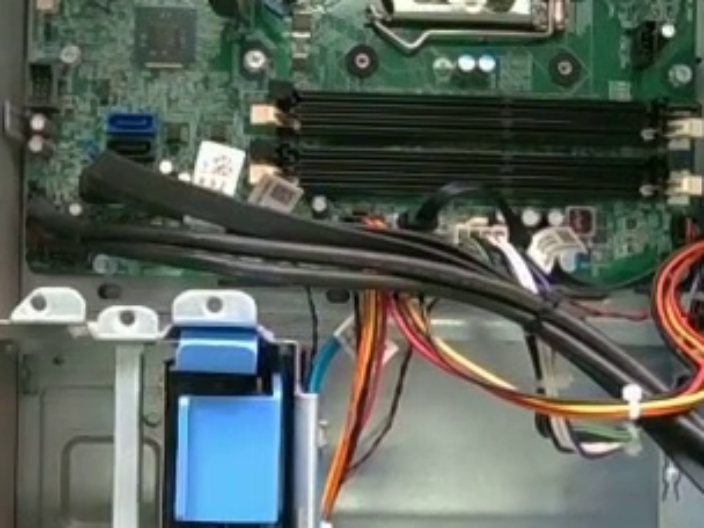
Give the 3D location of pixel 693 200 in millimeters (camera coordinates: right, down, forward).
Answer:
(125, -23, 344)

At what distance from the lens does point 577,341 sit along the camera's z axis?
0.273 meters

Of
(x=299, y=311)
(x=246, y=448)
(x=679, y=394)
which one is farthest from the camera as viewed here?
(x=299, y=311)

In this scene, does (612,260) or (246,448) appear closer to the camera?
(246,448)

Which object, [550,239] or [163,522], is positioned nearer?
[163,522]

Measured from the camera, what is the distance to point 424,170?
0.333 metres

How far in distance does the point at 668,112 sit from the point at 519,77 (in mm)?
54

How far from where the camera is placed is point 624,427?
1.042ft

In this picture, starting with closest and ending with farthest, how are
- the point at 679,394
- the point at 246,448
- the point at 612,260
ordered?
1. the point at 246,448
2. the point at 679,394
3. the point at 612,260

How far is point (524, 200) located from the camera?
33.4 centimetres

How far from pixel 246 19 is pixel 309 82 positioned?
1.25 inches

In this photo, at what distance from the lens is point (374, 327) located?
27.6 cm

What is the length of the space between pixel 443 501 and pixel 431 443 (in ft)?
0.074

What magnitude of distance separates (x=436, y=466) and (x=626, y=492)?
0.075 meters

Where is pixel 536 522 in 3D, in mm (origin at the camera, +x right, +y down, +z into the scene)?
(70, 99, 348)

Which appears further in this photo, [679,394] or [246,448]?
[679,394]

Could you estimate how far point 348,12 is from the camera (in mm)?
340

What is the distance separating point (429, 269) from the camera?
0.271 meters

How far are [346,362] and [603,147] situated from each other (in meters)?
0.123

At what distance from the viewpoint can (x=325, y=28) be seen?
0.339 m

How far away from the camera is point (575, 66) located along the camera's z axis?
0.345 m

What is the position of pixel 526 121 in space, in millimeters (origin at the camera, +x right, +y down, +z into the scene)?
(63, -51, 338)
